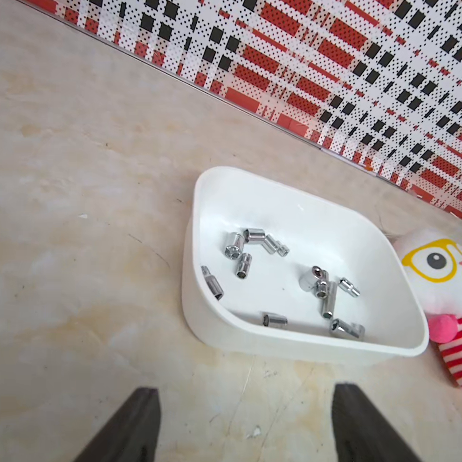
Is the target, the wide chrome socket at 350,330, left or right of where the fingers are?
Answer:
Right.
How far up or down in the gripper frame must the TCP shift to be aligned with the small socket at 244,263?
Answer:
9cm down.
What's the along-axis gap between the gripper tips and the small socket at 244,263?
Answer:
21cm.
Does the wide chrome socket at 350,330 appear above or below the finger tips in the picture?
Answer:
Above.
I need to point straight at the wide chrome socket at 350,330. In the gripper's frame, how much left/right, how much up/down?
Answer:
11cm right, 15cm down.
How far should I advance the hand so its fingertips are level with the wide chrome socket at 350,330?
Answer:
18cm.
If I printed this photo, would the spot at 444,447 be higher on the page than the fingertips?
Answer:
No.
